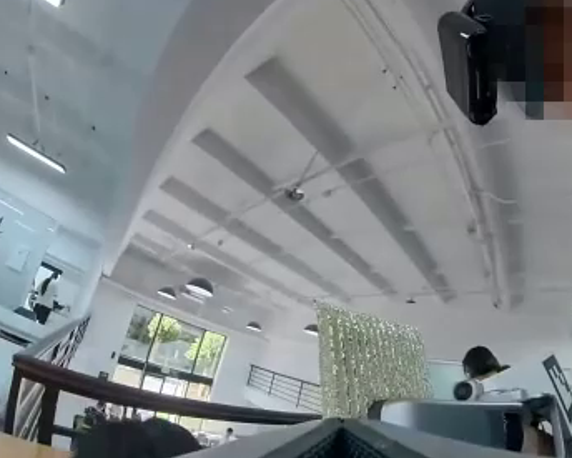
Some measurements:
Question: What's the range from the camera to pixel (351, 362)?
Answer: 4.9 inches.

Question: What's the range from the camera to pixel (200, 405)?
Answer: 43.9 inches.

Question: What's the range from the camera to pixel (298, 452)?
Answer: 2.5 inches.

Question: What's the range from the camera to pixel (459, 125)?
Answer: 100.2 inches.

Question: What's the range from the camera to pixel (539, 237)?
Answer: 115.8 inches.

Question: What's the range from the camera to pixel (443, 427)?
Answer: 3.3 inches.

